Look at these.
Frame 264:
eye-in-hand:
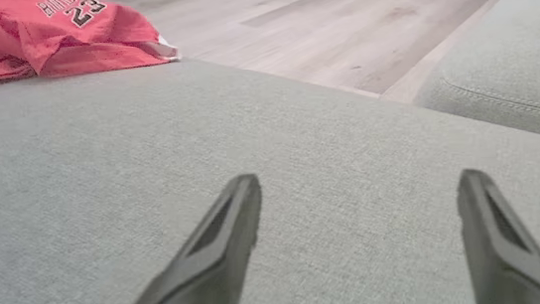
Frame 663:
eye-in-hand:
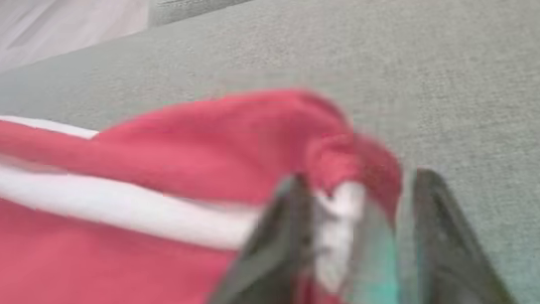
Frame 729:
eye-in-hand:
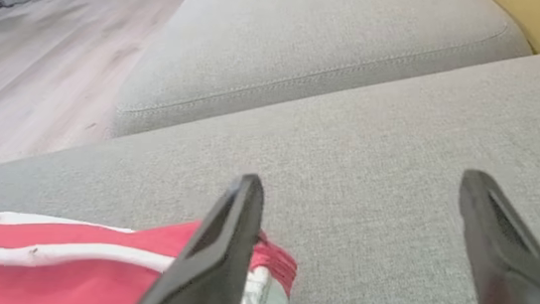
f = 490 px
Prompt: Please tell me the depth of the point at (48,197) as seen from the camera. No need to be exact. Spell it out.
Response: fifteen inches

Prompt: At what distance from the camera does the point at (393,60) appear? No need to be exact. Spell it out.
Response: twenty-two inches

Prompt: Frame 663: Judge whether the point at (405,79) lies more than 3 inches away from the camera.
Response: yes

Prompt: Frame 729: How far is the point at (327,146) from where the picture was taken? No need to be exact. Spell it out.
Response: thirteen inches

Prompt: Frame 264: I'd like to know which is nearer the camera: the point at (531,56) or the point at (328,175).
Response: the point at (328,175)

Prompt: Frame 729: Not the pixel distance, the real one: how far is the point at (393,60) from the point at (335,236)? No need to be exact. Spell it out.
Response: fourteen inches

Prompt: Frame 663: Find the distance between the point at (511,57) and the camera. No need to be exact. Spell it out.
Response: seven inches

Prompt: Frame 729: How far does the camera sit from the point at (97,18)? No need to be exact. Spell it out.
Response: one hundred twelve inches

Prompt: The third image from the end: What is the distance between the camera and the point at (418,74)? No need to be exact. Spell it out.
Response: fifty-five inches

